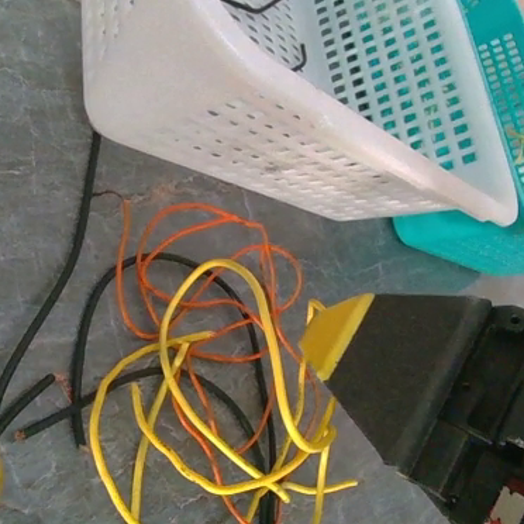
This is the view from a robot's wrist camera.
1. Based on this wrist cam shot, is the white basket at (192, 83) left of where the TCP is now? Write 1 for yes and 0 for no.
1
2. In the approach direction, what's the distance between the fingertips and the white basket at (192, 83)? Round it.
0.12 m
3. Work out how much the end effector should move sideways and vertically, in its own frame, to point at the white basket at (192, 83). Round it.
left 0.02 m; up 0.04 m
